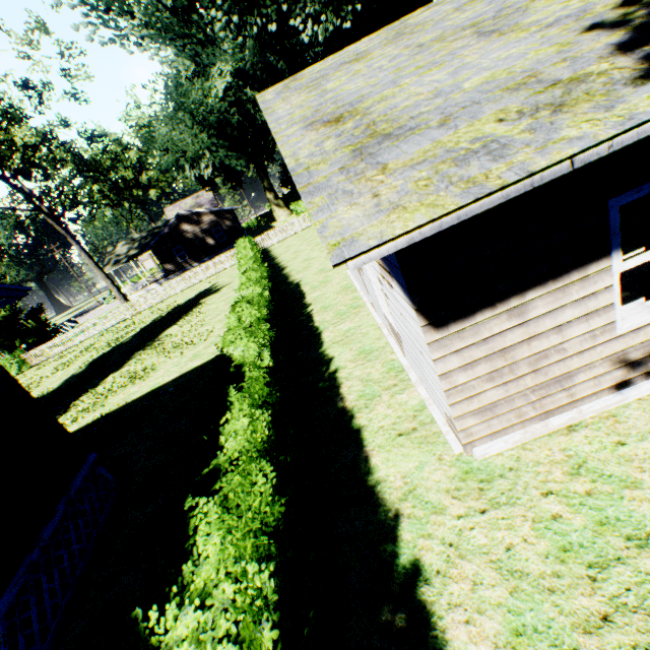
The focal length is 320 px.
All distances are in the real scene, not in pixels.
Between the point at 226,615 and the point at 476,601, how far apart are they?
240cm

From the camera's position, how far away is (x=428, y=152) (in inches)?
90.4

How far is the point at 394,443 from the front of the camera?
518 cm

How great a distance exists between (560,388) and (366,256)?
3613 millimetres

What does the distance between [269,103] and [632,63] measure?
5305 millimetres

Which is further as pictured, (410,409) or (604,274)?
(410,409)

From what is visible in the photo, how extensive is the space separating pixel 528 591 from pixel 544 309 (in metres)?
2.78

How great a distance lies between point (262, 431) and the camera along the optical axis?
13.4 ft

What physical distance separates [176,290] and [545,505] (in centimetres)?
3141

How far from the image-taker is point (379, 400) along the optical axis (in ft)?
20.3

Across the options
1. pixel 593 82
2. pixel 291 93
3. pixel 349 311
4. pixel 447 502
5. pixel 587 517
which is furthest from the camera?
pixel 349 311

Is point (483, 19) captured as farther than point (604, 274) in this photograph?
Yes

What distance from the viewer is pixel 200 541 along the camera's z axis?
3008mm

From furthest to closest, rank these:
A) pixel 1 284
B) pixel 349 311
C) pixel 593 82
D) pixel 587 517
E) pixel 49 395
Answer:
pixel 49 395, pixel 349 311, pixel 1 284, pixel 587 517, pixel 593 82

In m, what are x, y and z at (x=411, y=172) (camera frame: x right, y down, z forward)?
(0.59, -1.03, 2.20)

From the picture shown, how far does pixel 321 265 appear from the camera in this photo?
16844 mm

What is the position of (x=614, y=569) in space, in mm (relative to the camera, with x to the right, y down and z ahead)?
(2624, 2211, 2941)

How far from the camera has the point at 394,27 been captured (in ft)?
20.6

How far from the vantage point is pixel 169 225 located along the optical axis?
118 ft

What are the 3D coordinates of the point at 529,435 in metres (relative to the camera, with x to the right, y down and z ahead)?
(2.62, 1.41, 4.16)

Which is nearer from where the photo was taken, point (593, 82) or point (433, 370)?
point (593, 82)

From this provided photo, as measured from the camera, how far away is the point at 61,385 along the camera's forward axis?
18.5 metres

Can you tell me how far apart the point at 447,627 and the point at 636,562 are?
1802mm
